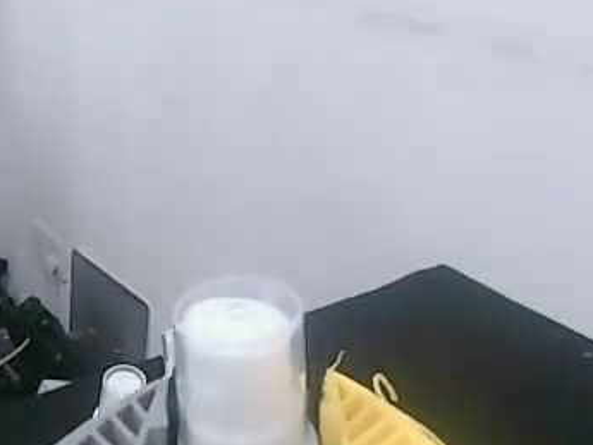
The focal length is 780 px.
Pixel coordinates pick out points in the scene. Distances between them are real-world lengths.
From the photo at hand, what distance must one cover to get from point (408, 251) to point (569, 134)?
23.3cm

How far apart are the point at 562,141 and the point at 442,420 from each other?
0.910 feet

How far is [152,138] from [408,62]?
0.531 meters

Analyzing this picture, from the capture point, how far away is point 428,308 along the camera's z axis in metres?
0.820

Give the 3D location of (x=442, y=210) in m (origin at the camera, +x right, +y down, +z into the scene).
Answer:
(0.154, -0.012, 0.833)

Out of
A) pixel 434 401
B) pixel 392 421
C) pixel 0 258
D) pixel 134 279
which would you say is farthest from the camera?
pixel 0 258

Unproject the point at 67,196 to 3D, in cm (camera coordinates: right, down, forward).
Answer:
(-43.8, -4.9, 149.4)

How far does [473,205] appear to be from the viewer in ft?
2.634

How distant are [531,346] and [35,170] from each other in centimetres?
114.2

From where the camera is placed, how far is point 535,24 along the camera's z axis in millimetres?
721

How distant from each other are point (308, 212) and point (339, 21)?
23.5 cm

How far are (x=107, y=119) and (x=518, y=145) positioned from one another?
2.592 feet

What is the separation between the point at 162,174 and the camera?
1.234 metres

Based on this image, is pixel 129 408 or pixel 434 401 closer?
pixel 129 408

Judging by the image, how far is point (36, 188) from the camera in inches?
62.76

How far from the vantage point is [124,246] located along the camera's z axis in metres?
1.364

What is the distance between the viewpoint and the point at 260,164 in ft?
3.445

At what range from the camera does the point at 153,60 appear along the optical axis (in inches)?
46.98

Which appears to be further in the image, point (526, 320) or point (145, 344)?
point (145, 344)

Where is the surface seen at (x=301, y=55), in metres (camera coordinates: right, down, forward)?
(0.006, -0.200, 0.956)

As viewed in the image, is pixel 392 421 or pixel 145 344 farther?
pixel 145 344

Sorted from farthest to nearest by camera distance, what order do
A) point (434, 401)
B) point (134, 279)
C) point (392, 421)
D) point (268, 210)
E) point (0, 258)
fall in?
point (0, 258)
point (134, 279)
point (268, 210)
point (434, 401)
point (392, 421)

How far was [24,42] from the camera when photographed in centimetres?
151.1
